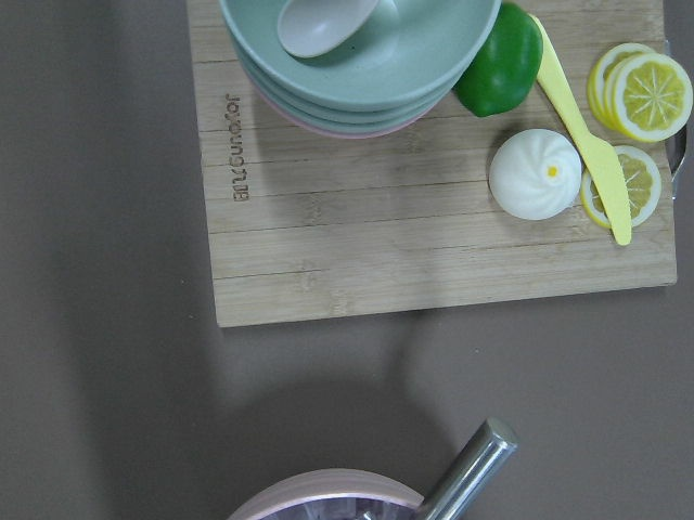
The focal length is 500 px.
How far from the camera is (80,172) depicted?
1.121ft

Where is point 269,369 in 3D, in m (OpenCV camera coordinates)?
(-0.056, 0.080, 0.359)

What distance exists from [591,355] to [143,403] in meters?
0.329

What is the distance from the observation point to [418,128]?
13.40 inches

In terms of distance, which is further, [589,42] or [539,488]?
[539,488]

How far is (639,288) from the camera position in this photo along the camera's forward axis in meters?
0.376

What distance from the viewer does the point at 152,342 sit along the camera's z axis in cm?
35.2

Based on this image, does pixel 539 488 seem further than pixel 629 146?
Yes

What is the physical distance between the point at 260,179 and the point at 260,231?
35 millimetres

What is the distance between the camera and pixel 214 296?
352 mm

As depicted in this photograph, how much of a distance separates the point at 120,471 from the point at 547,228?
34.7 centimetres

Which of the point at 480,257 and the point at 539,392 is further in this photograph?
the point at 539,392

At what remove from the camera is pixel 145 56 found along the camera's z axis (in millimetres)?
340

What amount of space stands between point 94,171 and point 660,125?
1.270ft

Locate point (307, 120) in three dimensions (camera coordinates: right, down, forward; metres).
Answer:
(-0.021, -0.071, 0.260)

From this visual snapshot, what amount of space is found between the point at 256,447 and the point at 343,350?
0.094m

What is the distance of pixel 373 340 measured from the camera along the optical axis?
1.192 feet

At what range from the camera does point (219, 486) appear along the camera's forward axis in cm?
36.0

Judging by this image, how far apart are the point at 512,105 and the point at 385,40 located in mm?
91

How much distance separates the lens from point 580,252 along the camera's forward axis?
0.356 metres

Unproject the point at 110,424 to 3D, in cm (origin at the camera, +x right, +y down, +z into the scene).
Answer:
(-16.8, 11.7, 35.2)
